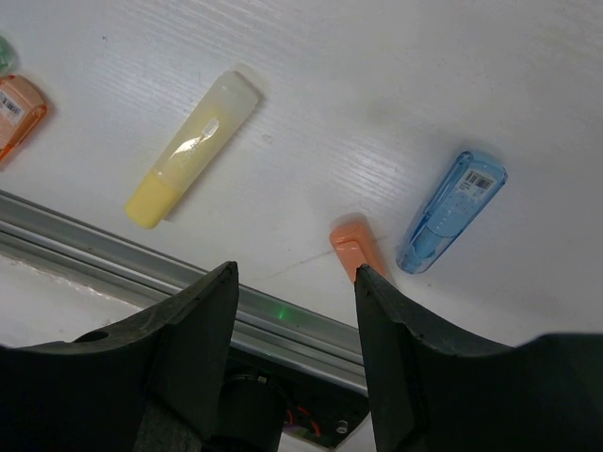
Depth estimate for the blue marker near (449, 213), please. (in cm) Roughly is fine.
Approximately 20 cm

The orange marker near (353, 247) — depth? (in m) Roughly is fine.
Approximately 0.22 m

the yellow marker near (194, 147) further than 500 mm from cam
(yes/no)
No

